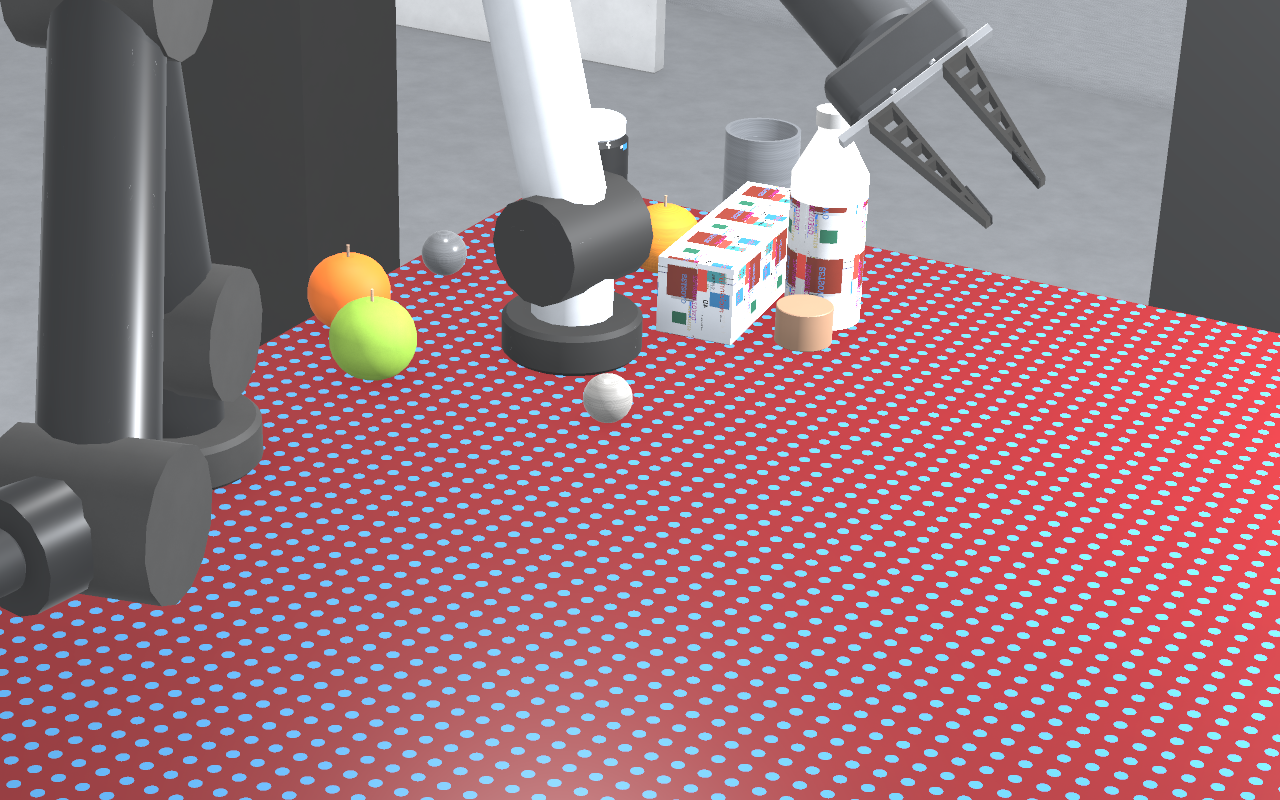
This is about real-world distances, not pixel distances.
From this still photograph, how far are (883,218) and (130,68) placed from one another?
275.2 centimetres

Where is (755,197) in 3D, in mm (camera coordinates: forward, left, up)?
(2121, -102, 180)

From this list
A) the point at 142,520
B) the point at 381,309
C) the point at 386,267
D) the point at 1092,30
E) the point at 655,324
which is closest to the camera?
the point at 142,520

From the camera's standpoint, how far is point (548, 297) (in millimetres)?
1908

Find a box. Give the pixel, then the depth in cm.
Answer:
[726, 267], 196.8 cm

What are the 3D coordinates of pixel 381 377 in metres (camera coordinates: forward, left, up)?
(1.895, 0.205, 0.018)

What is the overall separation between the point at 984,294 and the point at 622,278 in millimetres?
320

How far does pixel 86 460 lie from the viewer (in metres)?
1.41

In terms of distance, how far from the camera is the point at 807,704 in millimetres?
1492

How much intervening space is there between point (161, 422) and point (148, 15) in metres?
0.26

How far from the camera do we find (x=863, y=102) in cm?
165.9

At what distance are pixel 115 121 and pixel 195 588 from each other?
321mm

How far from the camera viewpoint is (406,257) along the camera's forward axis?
3.93m

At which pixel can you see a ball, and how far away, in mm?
(607, 398), 1829 mm

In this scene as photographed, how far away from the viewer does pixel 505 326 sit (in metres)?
1.95

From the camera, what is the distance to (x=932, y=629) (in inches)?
62.20

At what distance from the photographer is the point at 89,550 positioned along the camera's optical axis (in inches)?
54.74

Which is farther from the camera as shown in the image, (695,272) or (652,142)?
(652,142)

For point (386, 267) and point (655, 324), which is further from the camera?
point (386, 267)
